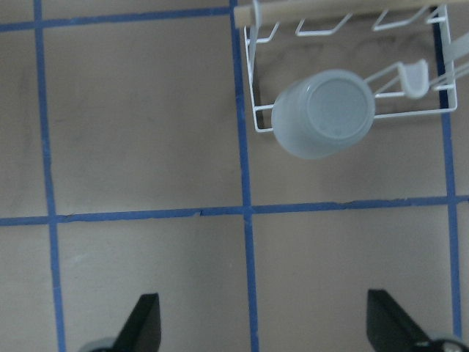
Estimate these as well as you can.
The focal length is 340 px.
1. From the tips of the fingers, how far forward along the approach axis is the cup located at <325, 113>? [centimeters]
About 10.3 cm along the axis.
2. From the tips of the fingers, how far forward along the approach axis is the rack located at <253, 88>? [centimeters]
About 26.1 cm along the axis.
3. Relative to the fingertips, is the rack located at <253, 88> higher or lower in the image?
The rack located at <253, 88> is higher in the image.
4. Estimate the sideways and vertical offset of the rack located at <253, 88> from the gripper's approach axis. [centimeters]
The gripper should go 0.8 cm right and 13.4 cm up.
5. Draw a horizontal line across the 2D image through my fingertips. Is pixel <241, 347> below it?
Yes.
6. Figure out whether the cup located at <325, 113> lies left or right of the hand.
It's right for the cup located at <325, 113>.
